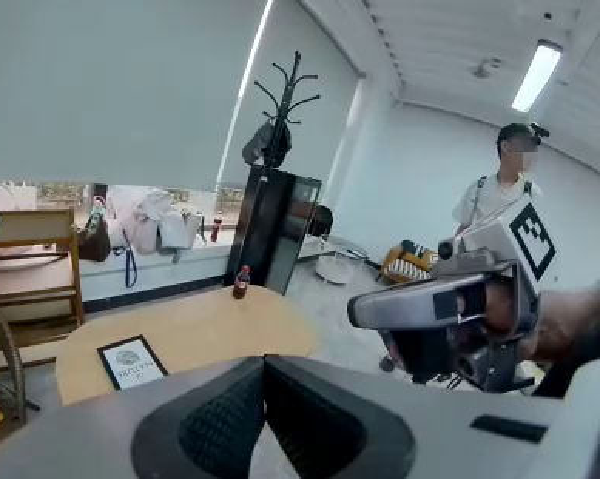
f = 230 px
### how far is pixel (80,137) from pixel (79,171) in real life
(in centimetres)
18.7 cm.

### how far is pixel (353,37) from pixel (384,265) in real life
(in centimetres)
278.0 cm.

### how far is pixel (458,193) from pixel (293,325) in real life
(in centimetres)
341.5 cm.

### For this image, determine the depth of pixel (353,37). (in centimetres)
203.7 cm.

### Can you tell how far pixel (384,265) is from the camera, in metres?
3.159 m.

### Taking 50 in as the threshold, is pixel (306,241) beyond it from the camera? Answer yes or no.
Yes.

